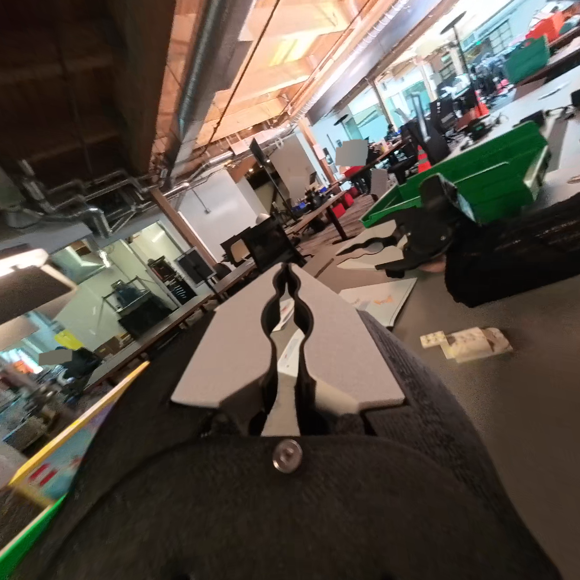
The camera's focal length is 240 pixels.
Not the pixel distance, the real one: how far is the surface at <75, 18> from the white model at <464, 343>? Give it in meters. approx 3.99 meters
Depth reading at the white model at <464, 343>? Give it in meters. About 0.25 meters.
The surface at <403, 137> is further than the surface at <207, 82> by how much? Give it in meters. The surface at <403, 137> sits 1.36 meters further back.
